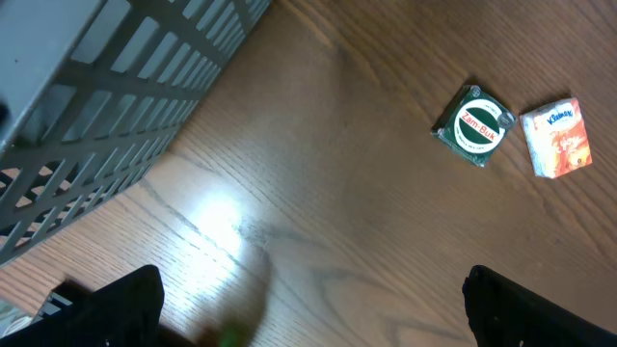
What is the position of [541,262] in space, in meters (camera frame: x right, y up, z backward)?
(0.281, -0.108, -0.378)

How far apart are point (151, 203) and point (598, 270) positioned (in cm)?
54.0

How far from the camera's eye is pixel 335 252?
0.365 meters

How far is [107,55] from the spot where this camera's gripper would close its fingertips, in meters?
0.114

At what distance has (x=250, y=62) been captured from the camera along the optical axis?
32.9 cm

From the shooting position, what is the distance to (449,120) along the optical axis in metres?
0.324

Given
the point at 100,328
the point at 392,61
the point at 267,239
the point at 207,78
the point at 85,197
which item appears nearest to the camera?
the point at 100,328

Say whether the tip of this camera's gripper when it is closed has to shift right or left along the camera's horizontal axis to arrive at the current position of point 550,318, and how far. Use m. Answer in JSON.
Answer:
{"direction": "right", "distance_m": 0.050}

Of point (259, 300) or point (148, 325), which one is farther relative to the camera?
point (259, 300)

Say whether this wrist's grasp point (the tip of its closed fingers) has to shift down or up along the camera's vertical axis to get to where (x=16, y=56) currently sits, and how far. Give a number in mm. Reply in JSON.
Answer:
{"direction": "up", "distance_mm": 68}

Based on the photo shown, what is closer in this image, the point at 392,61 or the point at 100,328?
the point at 100,328

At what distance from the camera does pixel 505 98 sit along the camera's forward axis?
346 mm

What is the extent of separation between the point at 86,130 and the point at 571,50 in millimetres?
453

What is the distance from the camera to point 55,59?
90 mm

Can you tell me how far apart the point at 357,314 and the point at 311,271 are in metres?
0.079

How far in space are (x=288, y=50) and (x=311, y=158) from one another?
0.384 feet

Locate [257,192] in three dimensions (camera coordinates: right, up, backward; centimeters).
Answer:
(-5.9, -2.0, -35.0)

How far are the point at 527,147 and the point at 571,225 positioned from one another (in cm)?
11.3

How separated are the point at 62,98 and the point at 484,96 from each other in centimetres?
34.6

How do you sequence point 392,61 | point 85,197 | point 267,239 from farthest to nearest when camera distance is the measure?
1. point 267,239
2. point 392,61
3. point 85,197

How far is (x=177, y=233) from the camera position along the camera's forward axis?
1.160ft

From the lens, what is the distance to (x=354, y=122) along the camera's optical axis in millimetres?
343

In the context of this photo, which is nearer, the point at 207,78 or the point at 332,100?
the point at 207,78

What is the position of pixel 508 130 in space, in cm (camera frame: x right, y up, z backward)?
(20.9, 4.6, -32.7)

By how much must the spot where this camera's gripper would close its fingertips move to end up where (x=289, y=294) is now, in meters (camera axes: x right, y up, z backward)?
(-0.024, -0.109, -0.275)

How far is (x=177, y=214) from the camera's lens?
1.149ft

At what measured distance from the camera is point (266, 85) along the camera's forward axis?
334mm
